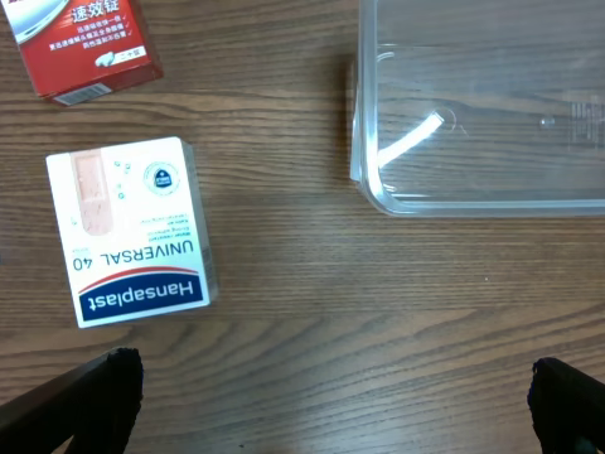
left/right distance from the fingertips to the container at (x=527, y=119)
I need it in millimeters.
right: 147 mm
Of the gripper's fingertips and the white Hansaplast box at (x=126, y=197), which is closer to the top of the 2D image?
the white Hansaplast box at (x=126, y=197)
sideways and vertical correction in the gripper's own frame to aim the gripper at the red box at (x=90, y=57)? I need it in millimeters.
left: 149 mm, up: 57 mm
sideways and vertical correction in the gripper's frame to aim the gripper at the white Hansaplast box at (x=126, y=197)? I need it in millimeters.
left: 126 mm, down: 20 mm
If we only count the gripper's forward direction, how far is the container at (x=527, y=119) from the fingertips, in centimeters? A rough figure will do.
approximately 24 cm
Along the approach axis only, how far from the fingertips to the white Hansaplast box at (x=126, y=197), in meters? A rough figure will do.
approximately 0.16 m
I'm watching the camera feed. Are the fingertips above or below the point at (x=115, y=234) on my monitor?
below
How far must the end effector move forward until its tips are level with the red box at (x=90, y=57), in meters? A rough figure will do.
approximately 0.20 m
